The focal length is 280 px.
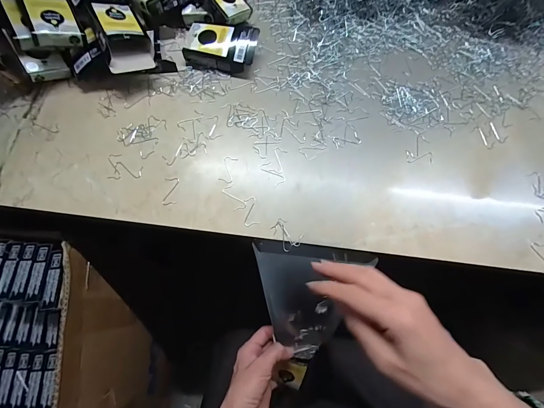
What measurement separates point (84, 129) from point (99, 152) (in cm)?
4.2

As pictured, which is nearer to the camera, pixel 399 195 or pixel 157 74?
pixel 399 195

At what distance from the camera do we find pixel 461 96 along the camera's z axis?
15.30 inches

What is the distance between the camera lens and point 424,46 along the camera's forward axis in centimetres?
41.6

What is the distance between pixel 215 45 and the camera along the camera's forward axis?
37.9cm

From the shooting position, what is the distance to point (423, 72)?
1.315 feet

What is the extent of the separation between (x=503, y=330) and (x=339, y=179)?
597 mm

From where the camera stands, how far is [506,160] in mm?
362

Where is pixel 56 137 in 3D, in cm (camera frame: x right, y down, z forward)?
(-27.9, -8.6, 35.9)

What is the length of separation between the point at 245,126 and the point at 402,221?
0.23 metres

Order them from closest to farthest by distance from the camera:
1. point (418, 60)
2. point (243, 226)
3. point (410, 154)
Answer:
point (243, 226) → point (410, 154) → point (418, 60)

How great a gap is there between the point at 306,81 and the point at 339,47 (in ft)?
0.26

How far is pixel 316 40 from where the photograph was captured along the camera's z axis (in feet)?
1.35

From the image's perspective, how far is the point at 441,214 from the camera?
336 mm

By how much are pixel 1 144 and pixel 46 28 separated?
153 millimetres

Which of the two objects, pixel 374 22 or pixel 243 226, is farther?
pixel 374 22

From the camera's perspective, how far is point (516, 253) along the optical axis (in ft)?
1.05

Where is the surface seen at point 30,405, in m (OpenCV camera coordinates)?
(-0.313, 0.262, 0.360)

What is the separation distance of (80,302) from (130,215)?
146mm

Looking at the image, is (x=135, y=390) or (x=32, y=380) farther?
(x=135, y=390)

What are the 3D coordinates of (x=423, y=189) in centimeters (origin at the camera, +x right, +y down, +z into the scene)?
(18.8, -1.8, 34.4)

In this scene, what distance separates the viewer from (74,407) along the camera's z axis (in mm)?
325

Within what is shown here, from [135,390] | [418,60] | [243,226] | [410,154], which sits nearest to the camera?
[243,226]
